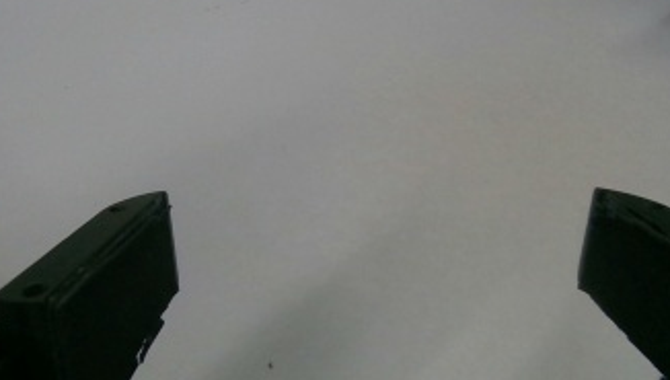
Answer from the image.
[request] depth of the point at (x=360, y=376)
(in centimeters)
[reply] 14.2 centimeters
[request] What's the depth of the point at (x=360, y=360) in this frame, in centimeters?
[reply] 14.5 centimeters
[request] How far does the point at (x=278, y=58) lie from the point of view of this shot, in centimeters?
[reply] 23.3 centimeters
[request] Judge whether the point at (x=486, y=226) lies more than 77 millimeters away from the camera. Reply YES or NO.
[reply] YES
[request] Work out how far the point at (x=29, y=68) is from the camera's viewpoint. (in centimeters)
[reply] 20.9 centimeters
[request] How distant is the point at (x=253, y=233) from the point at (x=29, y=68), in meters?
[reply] 0.143 meters
